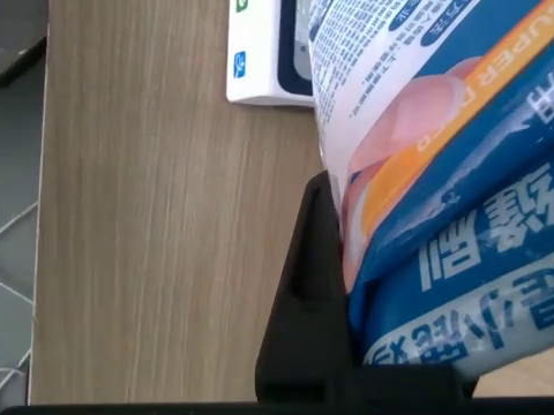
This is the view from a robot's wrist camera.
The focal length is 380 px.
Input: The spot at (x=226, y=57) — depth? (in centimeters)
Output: 27.6 centimeters
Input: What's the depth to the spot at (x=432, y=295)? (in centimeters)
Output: 6.4 centimeters
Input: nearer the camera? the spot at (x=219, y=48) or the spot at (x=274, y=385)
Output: the spot at (x=274, y=385)
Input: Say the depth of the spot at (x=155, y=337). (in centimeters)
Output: 28.8 centimeters
